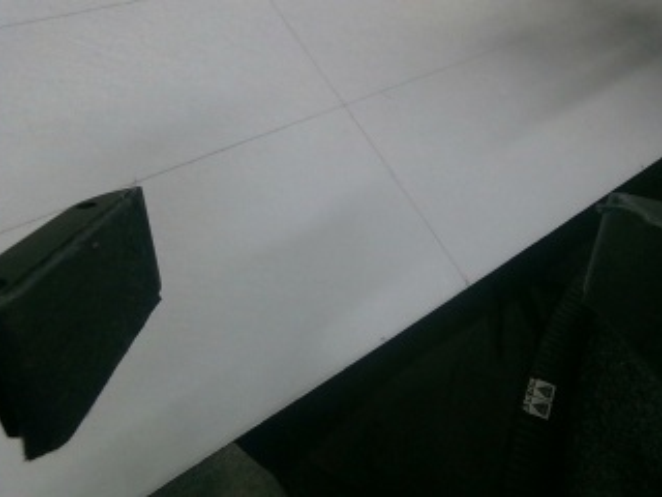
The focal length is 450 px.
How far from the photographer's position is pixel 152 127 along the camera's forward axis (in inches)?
7.72

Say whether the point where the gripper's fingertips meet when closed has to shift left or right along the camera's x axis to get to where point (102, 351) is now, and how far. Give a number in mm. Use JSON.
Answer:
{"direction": "left", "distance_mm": 45}

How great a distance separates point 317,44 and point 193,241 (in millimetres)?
128

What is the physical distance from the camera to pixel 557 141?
0.254 meters

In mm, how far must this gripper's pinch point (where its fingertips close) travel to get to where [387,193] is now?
109

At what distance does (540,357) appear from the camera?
233 mm

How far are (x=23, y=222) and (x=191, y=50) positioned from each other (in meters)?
0.109

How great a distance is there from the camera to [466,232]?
0.216 m

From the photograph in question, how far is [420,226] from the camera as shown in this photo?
0.211 metres

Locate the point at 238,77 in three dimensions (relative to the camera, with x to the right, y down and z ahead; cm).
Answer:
(-4.4, -8.2, 21.7)

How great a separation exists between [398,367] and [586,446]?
0.095 metres

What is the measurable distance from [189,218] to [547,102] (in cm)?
21.7

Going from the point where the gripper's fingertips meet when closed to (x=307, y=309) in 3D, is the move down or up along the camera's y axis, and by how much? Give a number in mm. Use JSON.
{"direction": "down", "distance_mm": 29}

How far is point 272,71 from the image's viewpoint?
22.3cm

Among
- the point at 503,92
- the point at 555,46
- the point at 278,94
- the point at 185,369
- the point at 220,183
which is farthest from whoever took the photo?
the point at 555,46

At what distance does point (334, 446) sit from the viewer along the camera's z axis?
7.76 inches

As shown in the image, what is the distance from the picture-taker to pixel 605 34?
0.304 m

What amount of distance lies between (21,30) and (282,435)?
20.7 centimetres

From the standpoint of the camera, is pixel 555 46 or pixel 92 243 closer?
pixel 92 243

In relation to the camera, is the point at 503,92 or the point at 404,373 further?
the point at 503,92

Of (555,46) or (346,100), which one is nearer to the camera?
(346,100)

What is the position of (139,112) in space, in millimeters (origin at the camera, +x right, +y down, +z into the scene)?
(-83, -59, 197)

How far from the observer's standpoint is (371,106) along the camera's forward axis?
0.230m

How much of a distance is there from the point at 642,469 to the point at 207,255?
0.203m

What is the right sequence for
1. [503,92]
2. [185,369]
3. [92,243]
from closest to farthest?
[92,243]
[185,369]
[503,92]

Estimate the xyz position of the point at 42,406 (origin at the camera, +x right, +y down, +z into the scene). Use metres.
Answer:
(-0.039, 0.022, 0.062)

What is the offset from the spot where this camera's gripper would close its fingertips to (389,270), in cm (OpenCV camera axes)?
(1.9, 1.4, 9.1)
